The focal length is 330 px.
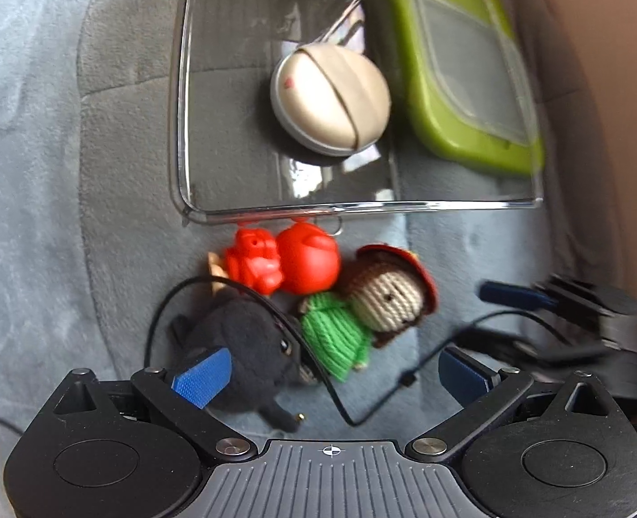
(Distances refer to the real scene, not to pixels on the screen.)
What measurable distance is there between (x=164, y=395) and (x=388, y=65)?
336 millimetres

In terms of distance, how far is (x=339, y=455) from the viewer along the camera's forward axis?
0.059 meters

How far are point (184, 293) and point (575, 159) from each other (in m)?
0.548

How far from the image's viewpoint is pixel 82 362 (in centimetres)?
19.1

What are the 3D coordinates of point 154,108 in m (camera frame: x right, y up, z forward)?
(-0.125, 0.114, 0.213)

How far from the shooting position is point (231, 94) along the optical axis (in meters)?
0.241

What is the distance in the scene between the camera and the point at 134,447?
5.4 centimetres

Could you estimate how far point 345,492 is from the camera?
48mm

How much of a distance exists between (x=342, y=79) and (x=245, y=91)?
0.259 feet

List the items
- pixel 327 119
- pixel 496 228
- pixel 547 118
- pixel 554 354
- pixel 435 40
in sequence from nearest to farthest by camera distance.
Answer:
1. pixel 554 354
2. pixel 327 119
3. pixel 435 40
4. pixel 496 228
5. pixel 547 118

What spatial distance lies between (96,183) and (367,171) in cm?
22.4

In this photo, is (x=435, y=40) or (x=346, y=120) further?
(x=435, y=40)

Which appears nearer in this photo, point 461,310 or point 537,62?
point 461,310

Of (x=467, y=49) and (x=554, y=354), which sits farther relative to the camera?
(x=467, y=49)

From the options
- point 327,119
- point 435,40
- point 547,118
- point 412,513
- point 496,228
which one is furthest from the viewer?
point 547,118

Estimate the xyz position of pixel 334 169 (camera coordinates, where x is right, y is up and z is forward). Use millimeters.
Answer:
(13, 76, 276)

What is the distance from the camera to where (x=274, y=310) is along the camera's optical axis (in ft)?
0.630

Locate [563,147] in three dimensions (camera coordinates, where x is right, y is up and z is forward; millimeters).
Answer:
(380, 179, 398)

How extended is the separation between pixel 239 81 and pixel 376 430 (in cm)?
33.9

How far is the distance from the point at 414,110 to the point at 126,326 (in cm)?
29.6

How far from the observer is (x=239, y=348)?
17.8cm

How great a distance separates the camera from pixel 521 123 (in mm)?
338

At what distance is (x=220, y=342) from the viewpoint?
0.583ft
